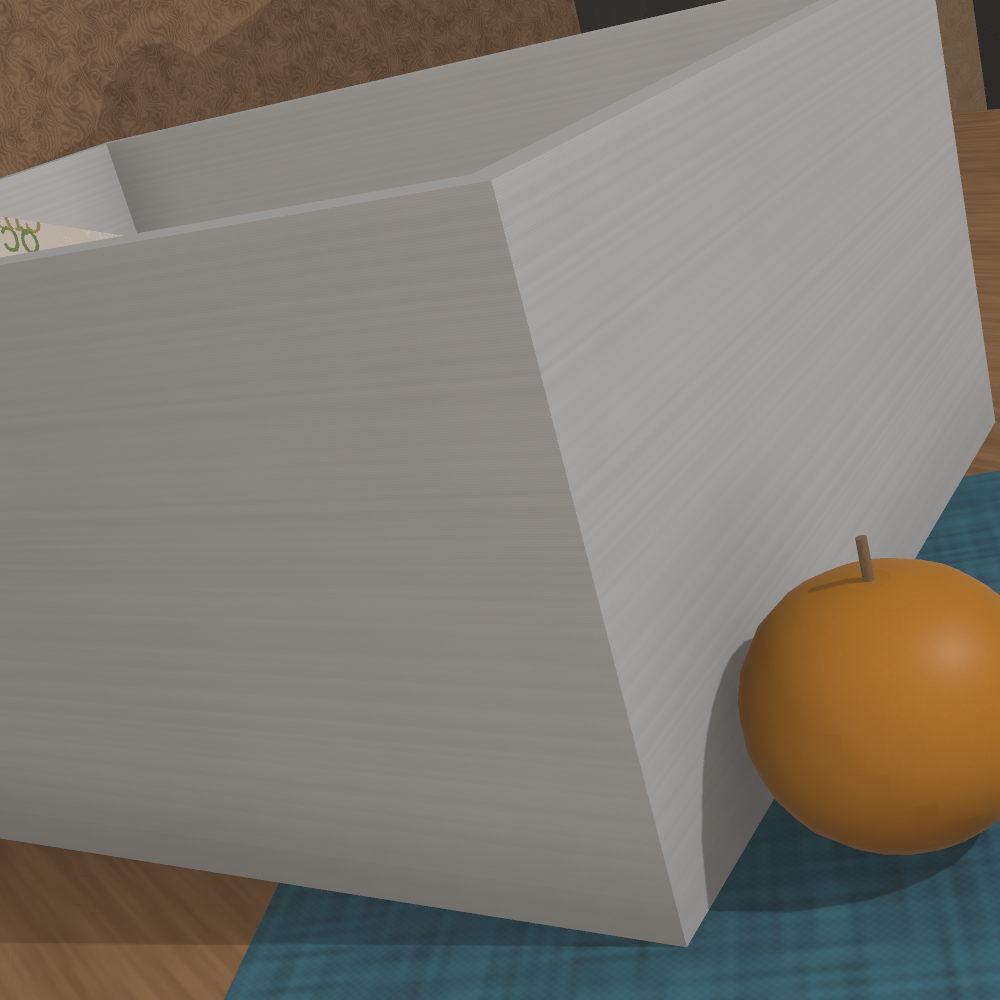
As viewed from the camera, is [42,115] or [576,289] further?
[42,115]

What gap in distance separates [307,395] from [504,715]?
80 millimetres

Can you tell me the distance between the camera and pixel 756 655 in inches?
12.63

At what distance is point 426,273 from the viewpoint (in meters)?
0.27

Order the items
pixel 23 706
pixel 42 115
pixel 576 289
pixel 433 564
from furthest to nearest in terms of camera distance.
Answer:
pixel 42 115, pixel 23 706, pixel 433 564, pixel 576 289

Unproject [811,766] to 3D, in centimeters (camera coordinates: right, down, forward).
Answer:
(6.5, 5.6, 30.4)

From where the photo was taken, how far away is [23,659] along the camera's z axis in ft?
1.29

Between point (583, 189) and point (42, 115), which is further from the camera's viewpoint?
point (42, 115)

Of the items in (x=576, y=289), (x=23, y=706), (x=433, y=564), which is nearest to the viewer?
(x=576, y=289)

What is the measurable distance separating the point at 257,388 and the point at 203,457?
2.7cm

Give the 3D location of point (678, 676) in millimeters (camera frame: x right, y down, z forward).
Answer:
(39, 38, 315)

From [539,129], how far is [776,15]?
0.350ft

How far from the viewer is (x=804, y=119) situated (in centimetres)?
38.7

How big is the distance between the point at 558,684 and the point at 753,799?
0.07m

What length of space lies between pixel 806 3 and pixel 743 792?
29.4cm

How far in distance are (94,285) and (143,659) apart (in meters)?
0.10

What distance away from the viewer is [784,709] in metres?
0.31

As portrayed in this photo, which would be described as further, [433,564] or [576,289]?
[433,564]

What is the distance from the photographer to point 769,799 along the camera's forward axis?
35.6 centimetres

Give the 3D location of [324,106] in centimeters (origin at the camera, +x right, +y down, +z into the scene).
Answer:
(-7.5, -16.8, 62.0)

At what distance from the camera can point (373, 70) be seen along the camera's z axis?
46.12 inches

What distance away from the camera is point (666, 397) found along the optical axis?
31.4 cm

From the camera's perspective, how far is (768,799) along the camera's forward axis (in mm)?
355
